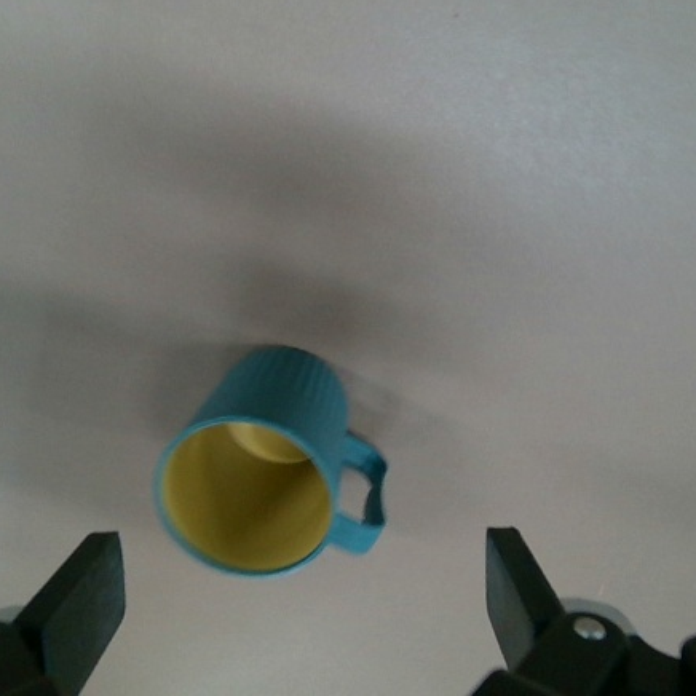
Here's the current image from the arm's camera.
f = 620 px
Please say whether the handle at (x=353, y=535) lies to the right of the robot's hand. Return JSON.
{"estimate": true}
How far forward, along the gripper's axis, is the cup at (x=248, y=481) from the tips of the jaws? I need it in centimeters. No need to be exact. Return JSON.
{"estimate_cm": 18}
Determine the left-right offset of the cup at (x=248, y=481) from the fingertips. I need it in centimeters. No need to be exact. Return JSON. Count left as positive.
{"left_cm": 4}
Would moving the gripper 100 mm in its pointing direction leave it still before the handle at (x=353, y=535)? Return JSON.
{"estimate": true}
